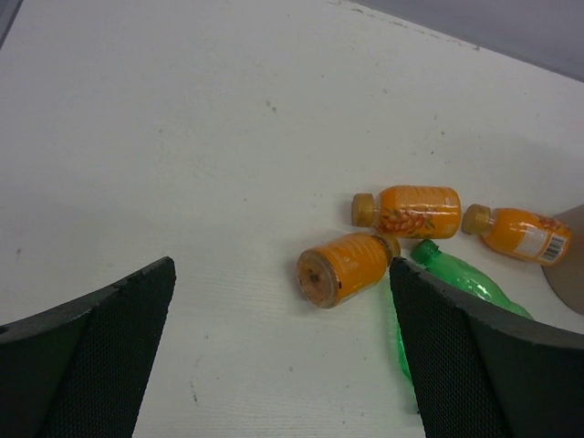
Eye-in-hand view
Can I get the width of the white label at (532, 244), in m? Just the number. 0.029
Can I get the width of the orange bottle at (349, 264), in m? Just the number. 0.055
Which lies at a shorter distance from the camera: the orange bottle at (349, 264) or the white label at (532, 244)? orange bottle
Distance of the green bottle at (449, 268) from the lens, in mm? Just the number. 423
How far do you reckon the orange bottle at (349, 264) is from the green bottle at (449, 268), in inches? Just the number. 6.0
